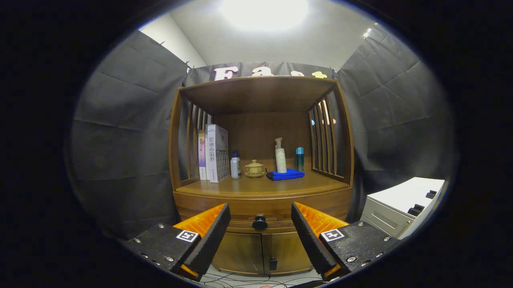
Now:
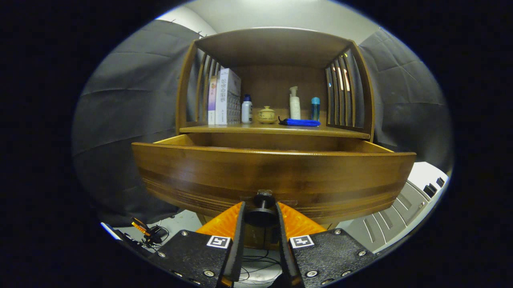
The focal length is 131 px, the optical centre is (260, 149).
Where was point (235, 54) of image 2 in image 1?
[221, 104]
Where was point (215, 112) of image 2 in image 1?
[205, 169]
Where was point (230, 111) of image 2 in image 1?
[220, 168]
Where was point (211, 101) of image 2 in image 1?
[201, 158]
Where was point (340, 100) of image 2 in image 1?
[323, 145]
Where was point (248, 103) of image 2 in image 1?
[236, 159]
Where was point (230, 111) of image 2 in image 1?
[219, 169]
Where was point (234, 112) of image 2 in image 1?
[223, 168]
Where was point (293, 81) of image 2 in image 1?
[277, 127]
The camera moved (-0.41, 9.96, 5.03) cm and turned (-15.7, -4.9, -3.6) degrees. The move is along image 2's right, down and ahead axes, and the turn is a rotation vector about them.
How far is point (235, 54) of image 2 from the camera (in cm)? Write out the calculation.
In image 1: (221, 104)
Lens distortion: too large to triangulate
Depth by eye ≈ 42.1 cm
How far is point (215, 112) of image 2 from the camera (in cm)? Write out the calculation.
In image 1: (205, 169)
Lens distortion: too large to triangulate
Depth by eye ≈ 46.8 cm
